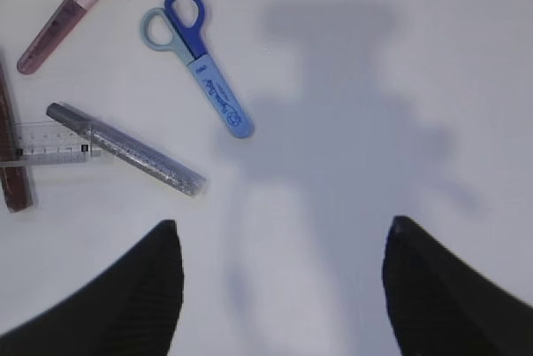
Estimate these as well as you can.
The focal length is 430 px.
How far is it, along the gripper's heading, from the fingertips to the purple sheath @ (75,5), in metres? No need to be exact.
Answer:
0.26 m
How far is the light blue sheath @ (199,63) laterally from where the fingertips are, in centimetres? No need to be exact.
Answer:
left 6 cm
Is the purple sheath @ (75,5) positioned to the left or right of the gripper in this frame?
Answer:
left
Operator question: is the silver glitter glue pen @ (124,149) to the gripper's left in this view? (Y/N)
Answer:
Y
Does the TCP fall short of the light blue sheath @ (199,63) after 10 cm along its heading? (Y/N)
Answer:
Y
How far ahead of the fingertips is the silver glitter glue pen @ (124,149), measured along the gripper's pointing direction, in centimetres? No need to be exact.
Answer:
19 cm
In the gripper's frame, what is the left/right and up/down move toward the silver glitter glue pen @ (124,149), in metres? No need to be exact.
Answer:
left 0.11 m and down 0.06 m
